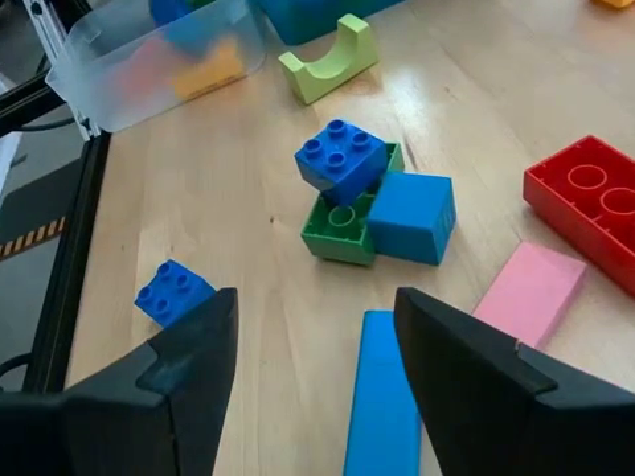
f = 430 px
The side-to-side move that centers the gripper on the long blue bar is 3 cm right.
Along where the gripper points, the separation between its tips and the red brick is 5 cm.
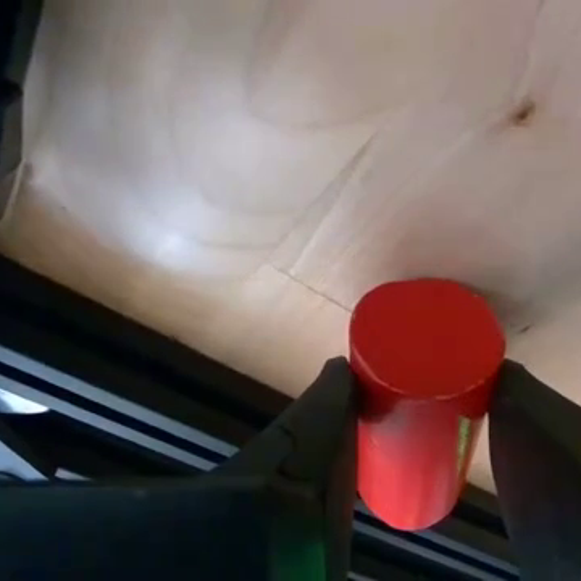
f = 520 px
The side-to-side move that centers the gripper on the black frame rail is 7 cm left.
